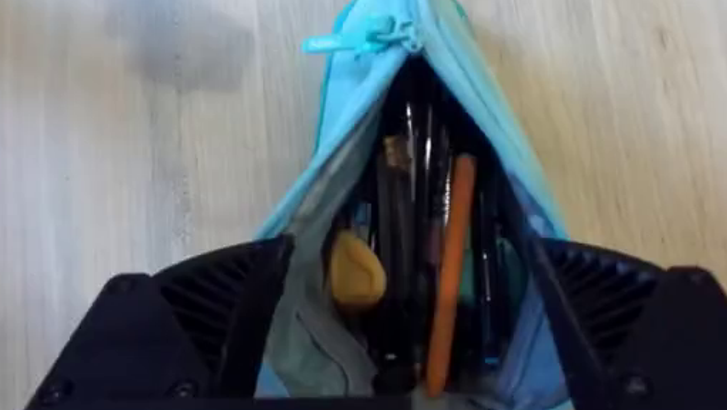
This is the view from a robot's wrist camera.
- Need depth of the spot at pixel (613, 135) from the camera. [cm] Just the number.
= 29.1
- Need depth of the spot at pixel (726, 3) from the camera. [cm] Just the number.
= 29.8
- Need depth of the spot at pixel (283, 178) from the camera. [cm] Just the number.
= 29.6
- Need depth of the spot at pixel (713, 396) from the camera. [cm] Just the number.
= 10.0
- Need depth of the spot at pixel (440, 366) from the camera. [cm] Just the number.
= 24.3
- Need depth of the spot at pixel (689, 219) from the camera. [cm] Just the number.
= 28.2
